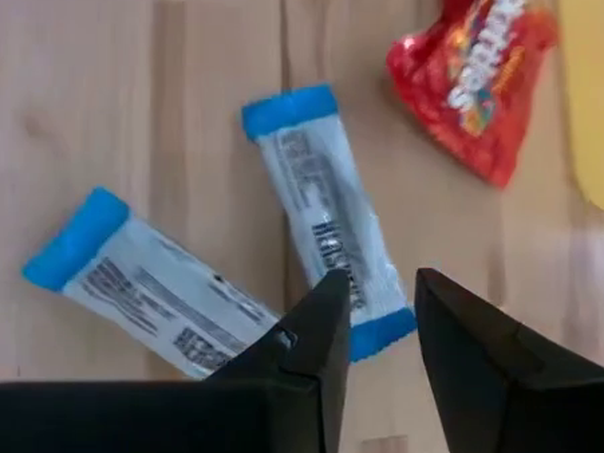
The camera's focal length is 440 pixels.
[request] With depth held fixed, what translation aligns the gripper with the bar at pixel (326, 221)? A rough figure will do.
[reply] Left by 2 cm / up by 1 cm
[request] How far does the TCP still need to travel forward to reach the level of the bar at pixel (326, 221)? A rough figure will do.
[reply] 4 cm
